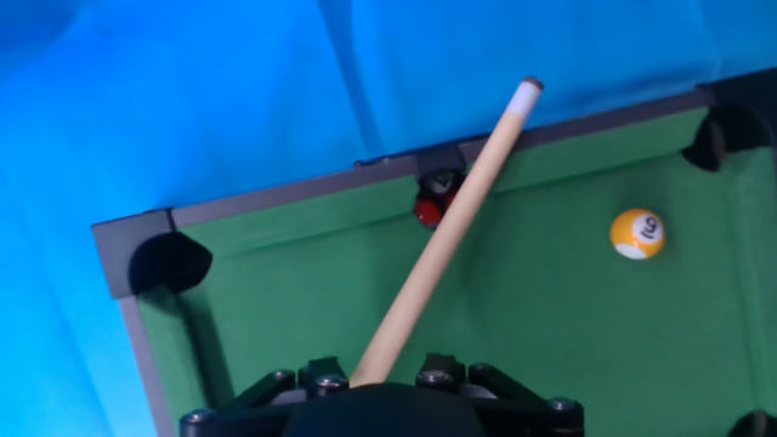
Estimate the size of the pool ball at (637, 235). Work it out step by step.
Real size ~ 2.5 cm
Edges: (637, 209), (637, 259)
Size in pixels = 259 - 209 = 50 px
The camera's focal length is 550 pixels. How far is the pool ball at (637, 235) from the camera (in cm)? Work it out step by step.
Depth = focal length * real size / size in pixels = 550 * 2.5 / 50 = 27.5 cm
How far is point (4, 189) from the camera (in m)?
0.334
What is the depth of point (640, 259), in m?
0.298
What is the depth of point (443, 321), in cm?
30.0
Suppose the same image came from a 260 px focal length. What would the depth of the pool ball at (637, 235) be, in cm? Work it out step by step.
Depth = focal length * real size / size in pixels = 260 * 2.5 / 50 = 13.0 cm
